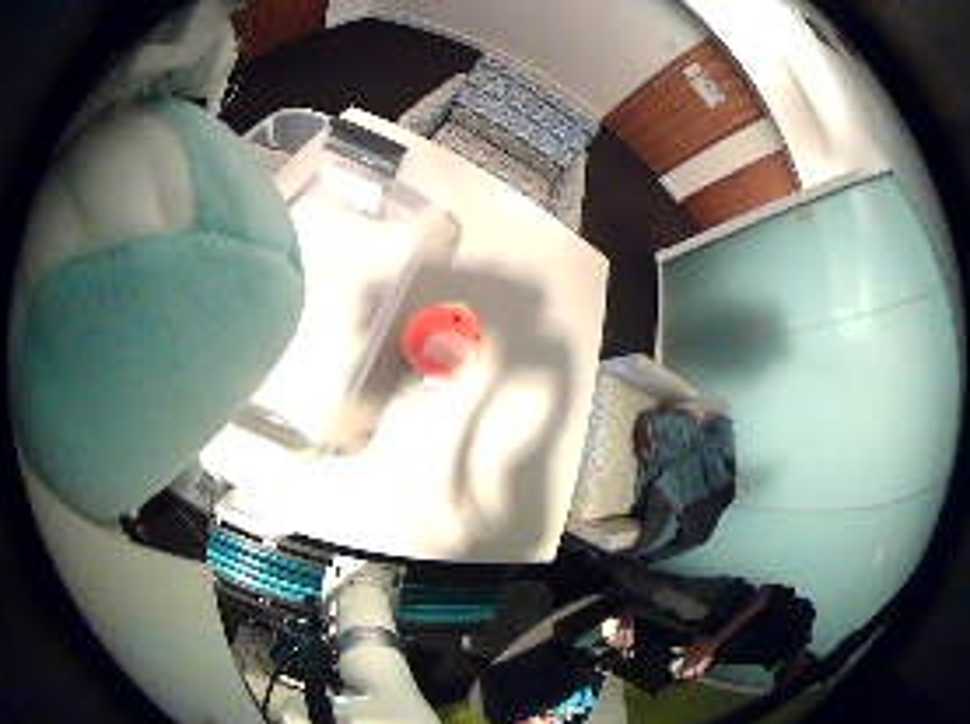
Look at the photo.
Let's figure out how wide the round red toy is. Answer in inches. Just the number.
Answer:
4.4
What's the camera depth reading for the round red toy? Answer in inches. Just the number.
Answer:
13.7
